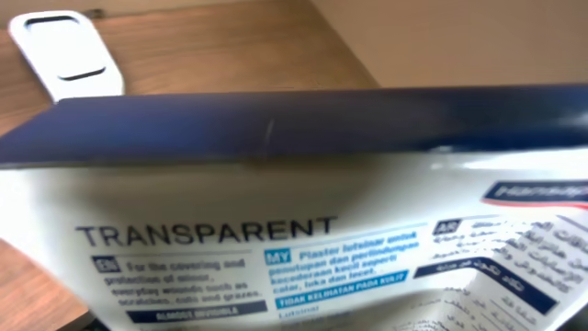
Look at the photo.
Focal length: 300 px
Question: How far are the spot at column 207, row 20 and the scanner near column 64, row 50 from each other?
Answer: Around 33.9 cm.

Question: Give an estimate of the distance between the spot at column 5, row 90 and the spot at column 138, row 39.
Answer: Around 22.1 cm.

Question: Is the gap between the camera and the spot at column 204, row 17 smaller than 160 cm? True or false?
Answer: True.

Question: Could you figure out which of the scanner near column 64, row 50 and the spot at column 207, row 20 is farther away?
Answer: The spot at column 207, row 20.

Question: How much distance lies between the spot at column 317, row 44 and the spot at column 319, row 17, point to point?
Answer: Around 13.2 cm.

